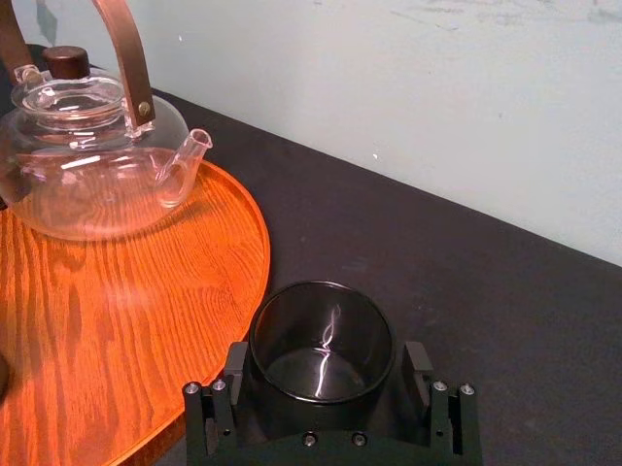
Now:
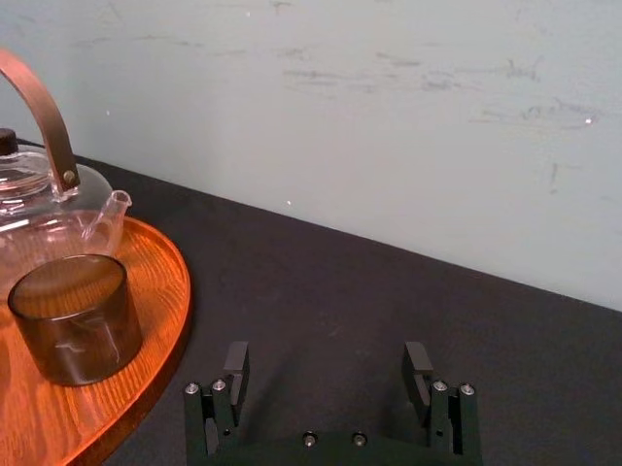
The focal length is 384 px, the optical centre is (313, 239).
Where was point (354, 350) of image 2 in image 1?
[459, 345]
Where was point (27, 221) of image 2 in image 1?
[98, 157]
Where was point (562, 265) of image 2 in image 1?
out of view
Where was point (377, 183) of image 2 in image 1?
[494, 142]
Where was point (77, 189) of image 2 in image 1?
[151, 124]
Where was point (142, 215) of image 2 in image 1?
[214, 157]
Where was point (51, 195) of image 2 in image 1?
[124, 129]
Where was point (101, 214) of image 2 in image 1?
[177, 154]
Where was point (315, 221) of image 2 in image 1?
[405, 181]
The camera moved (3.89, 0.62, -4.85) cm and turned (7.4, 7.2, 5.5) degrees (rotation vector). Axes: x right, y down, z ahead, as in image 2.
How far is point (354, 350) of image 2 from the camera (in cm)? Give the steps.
In image 1: (459, 345)
Lens distortion: small
Without the rotation = (459, 345) rotated by (-7.4, -7.2, -5.5) degrees = (423, 382)
Shift in x = 423 - 354 = 69 px
Pixels from centre = 423 - 313 = 110 px
Depth = (focal length · move right - pixels from centre · move ahead) / shift = (384 · 3.89 - 110 · (-4.85)) / 69 = (1493.76 - (-533.5)) / 69 = 2027.26 / 69 = 29.4 cm
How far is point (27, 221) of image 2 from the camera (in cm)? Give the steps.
In image 1: (98, 157)
Lens distortion: small
Without the rotation = (98, 157) rotated by (-7.4, -7.2, -5.5) degrees = (29, 228)
Shift in y = 228 - 221 = 7 px, too small to triangulate
Depth by eye ≈ 29.2 cm
